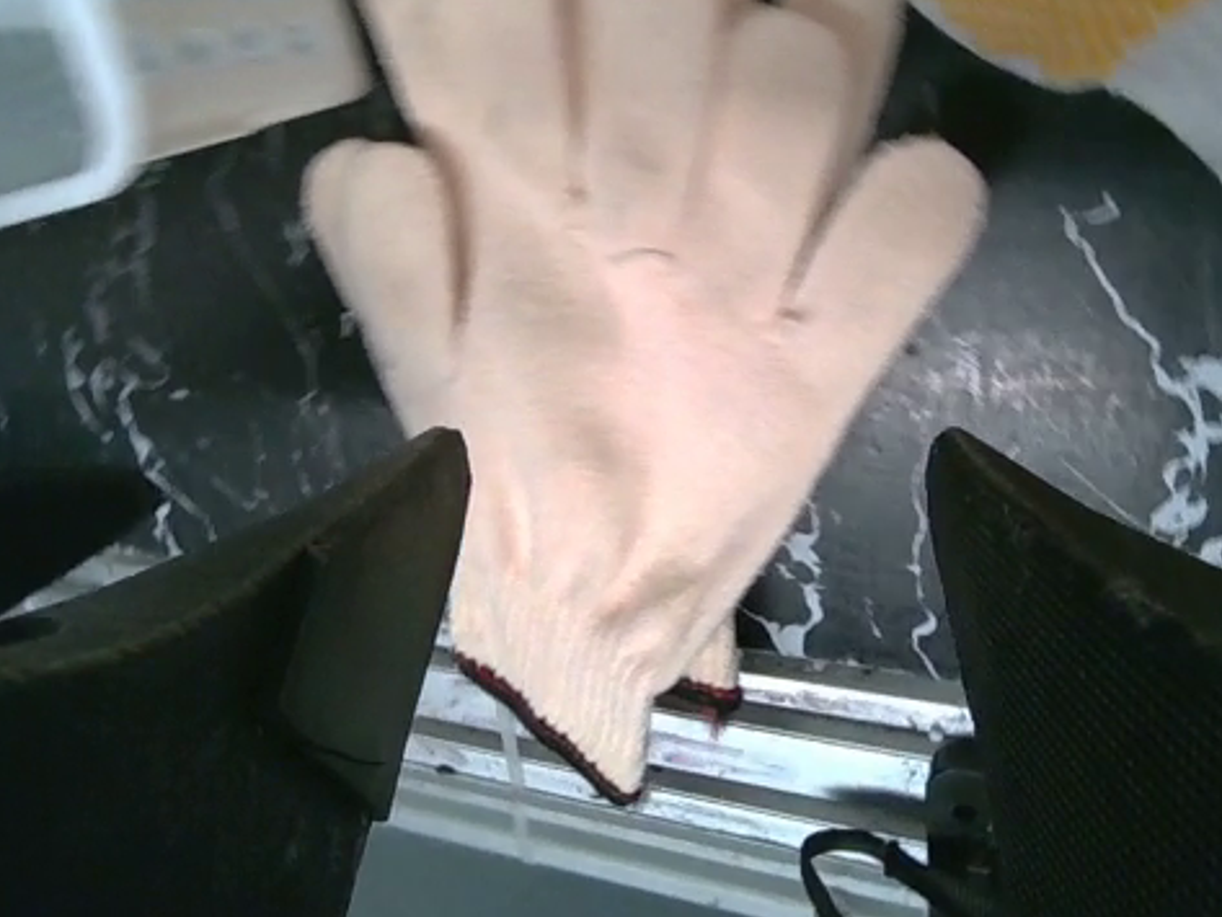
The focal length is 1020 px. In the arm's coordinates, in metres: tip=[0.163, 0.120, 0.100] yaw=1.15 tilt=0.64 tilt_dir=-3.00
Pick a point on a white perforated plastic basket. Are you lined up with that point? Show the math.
White perforated plastic basket: at (140, 11)
Going straight down, the gripper lands at: (825, 314)
Error right in the image ≈ -0.117 m
Error up in the image ≈ 0.059 m
Image right, in the arm's axes = (cos(yaw), sin(yaw)) = (cos(1.15), sin(1.15)) = (0.408, 0.913)
Image up, in the arm's axes = (-sin(yaw), cos(yaw)) = (-0.913, 0.408)
Move = error right · image right + error up · image up = -0.117 · (0.408, 0.913) + 0.059 · (-0.913, 0.408) = (-0.102, -0.083) m
New position = tip + move = (0.163, 0.120) + (-0.102, -0.083) = (0.061, 0.037) m
Distance to move = √((-0.102)² + (-0.083)²) = 0.132 m
Lined up (within 0.02 m)? 0.132 ≥ 0.02, so no
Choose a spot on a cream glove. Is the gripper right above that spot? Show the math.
Cream glove: at (600, 282)
Going straight down, the gripper lands at: (825, 314)
Error right in the image ≈ -0.057 m
Error up in the image ≈ -0.002 m
Image right, in the arm's axes = (cos(yaw), sin(yaw)) = (cos(1.15), sin(1.15)) = (0.408, 0.913)
Image up, in the arm's axes = (-sin(yaw), cos(yaw)) = (-0.913, 0.408)
Move = error right · image right + error up · image up = -0.057 · (0.408, 0.913) + (-0.002) · (-0.913, 0.408) = (-0.021, -0.053) m
New position = tip + move = (0.163, 0.120) + (-0.021, -0.053) = (0.142, 0.067) m
Distance to move = √((-0.021)² + (-0.053)²) = 0.057 m
Lined up (within 0.02 m)? 0.057 ≥ 0.02, so no
